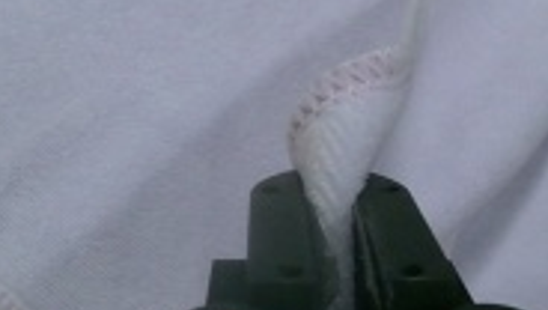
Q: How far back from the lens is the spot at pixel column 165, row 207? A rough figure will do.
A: 0.17 m
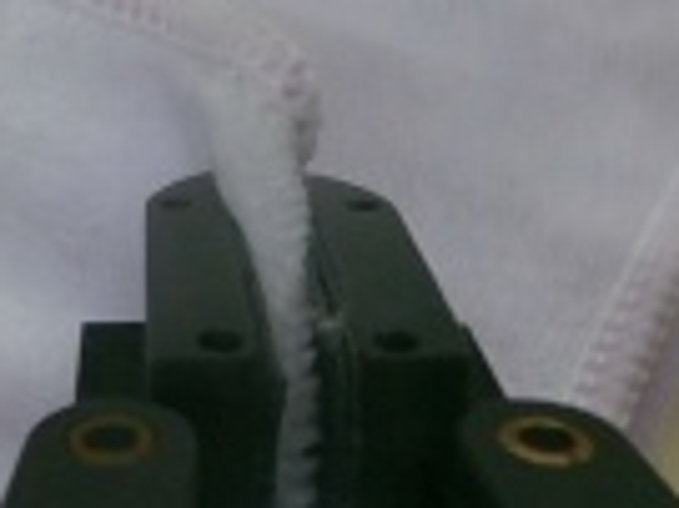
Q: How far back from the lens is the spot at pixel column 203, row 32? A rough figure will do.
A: 0.13 m
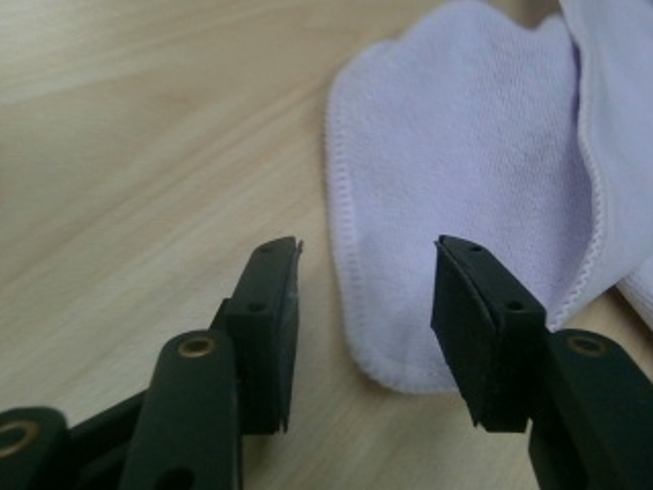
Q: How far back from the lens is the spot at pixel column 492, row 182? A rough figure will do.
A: 0.15 m
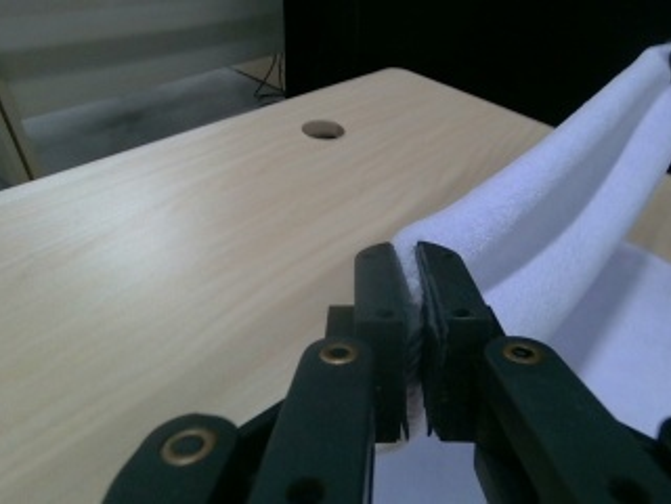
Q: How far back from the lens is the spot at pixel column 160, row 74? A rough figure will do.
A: 1.54 m
